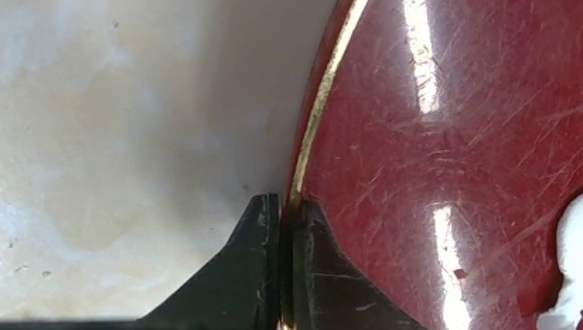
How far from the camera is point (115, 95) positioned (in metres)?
0.130

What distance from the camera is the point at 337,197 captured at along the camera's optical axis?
0.152 metres

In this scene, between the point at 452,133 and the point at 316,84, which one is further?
the point at 452,133

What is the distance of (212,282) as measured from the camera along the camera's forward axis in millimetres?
93

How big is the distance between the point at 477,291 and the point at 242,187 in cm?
8.1

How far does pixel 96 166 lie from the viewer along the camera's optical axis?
137mm

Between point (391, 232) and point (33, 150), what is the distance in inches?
3.57

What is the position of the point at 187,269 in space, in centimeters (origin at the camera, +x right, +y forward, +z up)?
(-2.7, 15.8, -2.7)

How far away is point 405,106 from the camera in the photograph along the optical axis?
5.74 inches

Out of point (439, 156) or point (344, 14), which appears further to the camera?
point (439, 156)

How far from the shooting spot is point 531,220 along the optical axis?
17.6cm

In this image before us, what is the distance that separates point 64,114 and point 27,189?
0.020 meters

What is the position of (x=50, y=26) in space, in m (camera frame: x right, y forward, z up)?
(-0.048, 0.119, 0.028)

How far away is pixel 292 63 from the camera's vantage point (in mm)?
138

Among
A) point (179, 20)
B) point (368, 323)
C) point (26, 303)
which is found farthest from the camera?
point (26, 303)

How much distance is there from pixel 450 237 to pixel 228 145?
0.226 ft

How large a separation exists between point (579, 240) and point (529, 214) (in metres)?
0.019

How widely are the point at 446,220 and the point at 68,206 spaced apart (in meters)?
0.097

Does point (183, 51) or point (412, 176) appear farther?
point (412, 176)

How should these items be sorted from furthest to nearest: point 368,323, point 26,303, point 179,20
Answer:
point 26,303 → point 179,20 → point 368,323

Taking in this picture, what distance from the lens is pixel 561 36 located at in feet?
0.489

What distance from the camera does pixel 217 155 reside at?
0.144 m

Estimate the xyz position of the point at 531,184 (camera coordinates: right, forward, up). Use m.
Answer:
(0.066, 0.170, -0.005)
